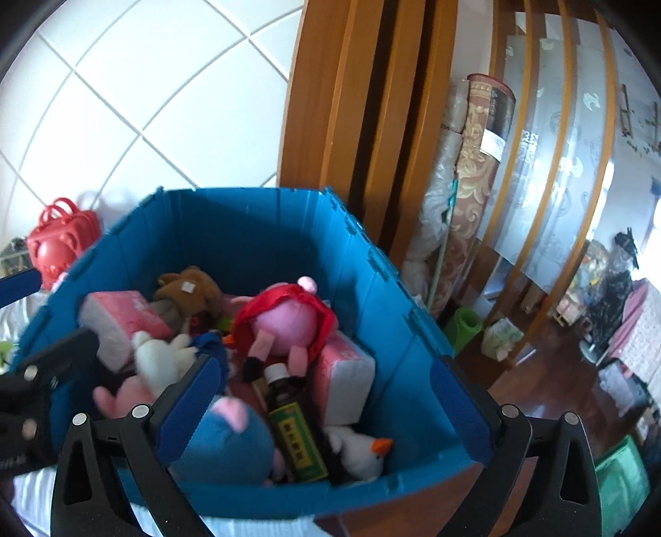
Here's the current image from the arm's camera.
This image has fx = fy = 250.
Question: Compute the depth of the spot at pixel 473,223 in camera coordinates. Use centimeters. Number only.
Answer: 85.6

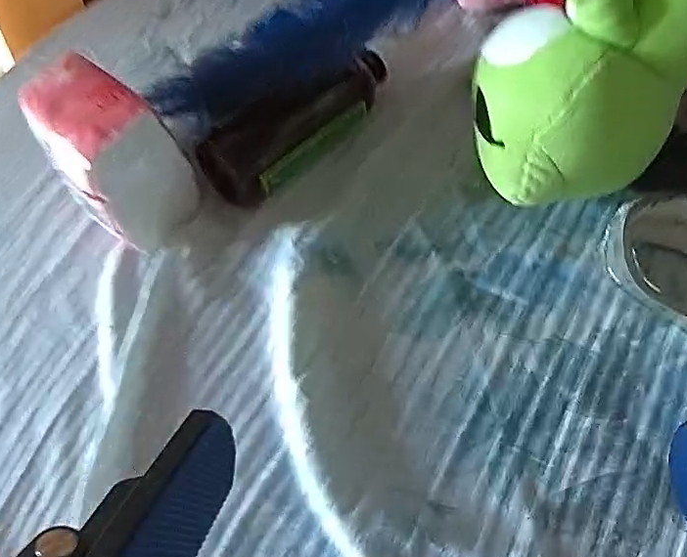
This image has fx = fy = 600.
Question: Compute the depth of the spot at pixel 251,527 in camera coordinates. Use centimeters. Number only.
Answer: 24.6

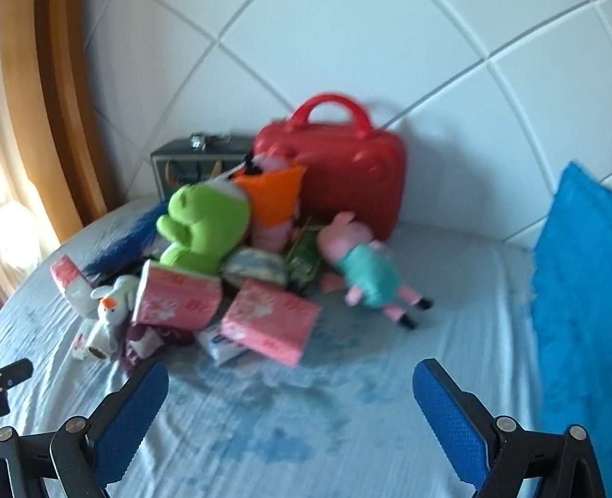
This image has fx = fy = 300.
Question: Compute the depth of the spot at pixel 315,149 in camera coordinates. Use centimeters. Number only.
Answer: 50.8

